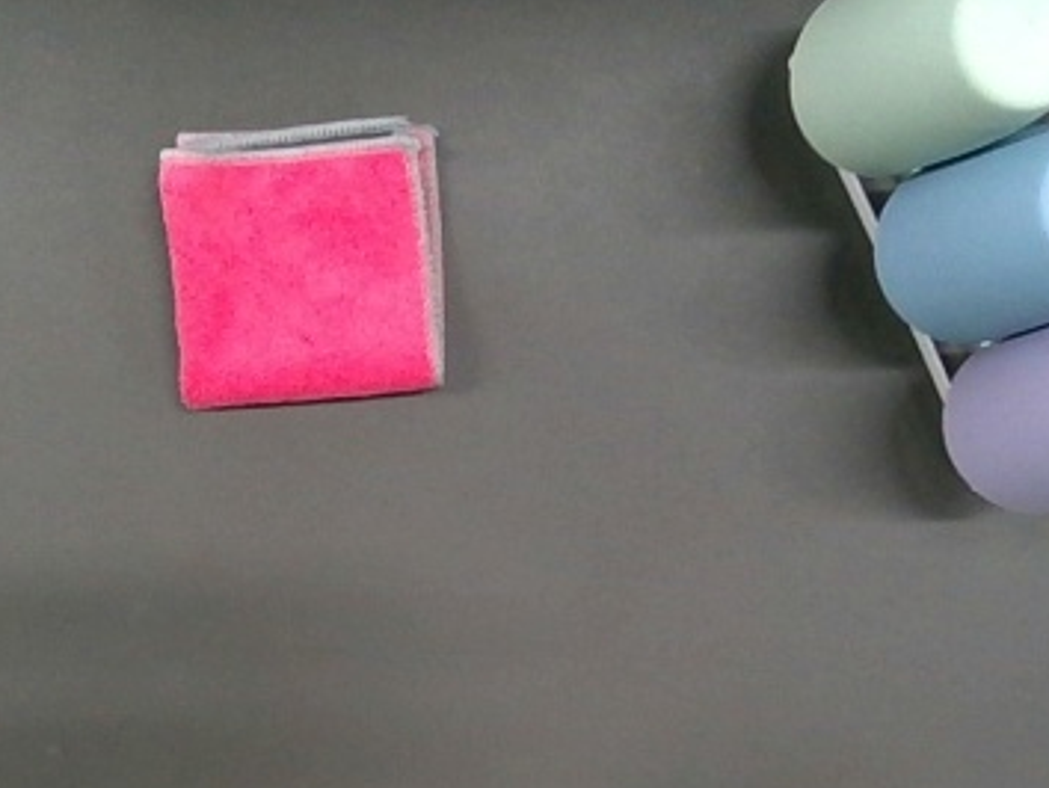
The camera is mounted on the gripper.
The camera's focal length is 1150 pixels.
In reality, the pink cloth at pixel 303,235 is 4.7 inches wide.
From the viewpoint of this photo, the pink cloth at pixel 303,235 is 20.2 inches away.
